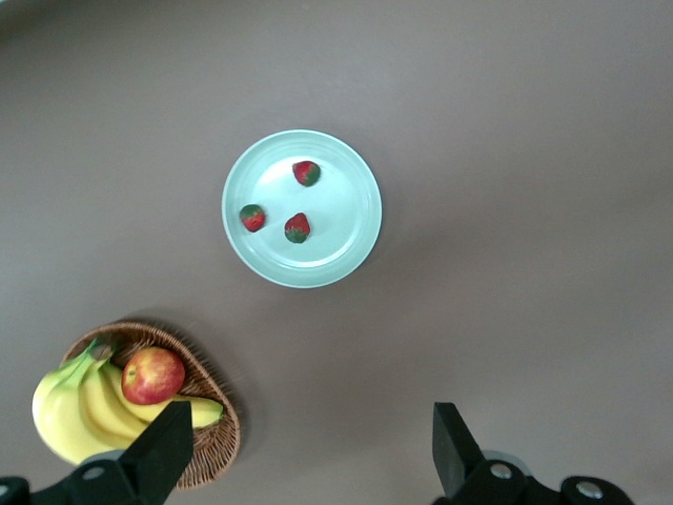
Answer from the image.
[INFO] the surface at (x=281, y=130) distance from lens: 0.51 m.
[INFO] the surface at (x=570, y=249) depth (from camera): 0.54 m.
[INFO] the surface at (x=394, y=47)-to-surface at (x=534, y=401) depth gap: 0.11 m.
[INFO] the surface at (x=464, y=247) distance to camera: 0.54 m.
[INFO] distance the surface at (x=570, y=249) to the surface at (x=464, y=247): 0.14 m.
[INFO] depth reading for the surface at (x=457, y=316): 0.56 m.
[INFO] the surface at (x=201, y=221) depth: 0.53 m.
